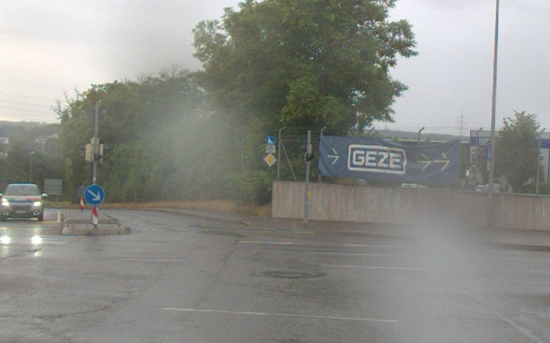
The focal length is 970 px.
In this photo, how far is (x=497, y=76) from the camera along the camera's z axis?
31.9 m

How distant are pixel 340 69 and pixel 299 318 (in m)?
30.2

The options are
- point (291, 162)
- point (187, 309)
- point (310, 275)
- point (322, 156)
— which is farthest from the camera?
point (291, 162)

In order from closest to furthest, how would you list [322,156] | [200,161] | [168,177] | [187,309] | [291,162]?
[187,309]
[322,156]
[291,162]
[200,161]
[168,177]

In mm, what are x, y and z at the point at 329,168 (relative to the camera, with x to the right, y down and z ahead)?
(2133, -112, 38141)

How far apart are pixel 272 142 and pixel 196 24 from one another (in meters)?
14.0

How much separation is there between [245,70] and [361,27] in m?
9.22

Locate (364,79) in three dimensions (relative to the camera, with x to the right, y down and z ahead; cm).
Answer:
(413, -407, 4497)

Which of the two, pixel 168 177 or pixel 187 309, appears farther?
pixel 168 177

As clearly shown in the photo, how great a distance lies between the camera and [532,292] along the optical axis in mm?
14087

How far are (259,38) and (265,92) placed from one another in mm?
2815

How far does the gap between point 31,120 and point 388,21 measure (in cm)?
2011

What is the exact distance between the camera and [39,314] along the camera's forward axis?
11.6m

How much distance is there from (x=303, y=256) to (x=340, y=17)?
72.0 feet

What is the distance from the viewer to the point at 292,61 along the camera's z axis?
43.1 metres

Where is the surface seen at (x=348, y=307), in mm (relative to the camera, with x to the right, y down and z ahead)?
(924, 1630, 12214)

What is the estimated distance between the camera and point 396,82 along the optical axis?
41.7 m

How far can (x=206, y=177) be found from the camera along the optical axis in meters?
61.5

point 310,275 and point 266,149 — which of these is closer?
point 310,275

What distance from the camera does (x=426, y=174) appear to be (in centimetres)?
3438

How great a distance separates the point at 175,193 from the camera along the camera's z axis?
231 feet

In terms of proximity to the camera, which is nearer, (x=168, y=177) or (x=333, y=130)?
(x=333, y=130)

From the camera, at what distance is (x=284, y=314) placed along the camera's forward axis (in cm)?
1154
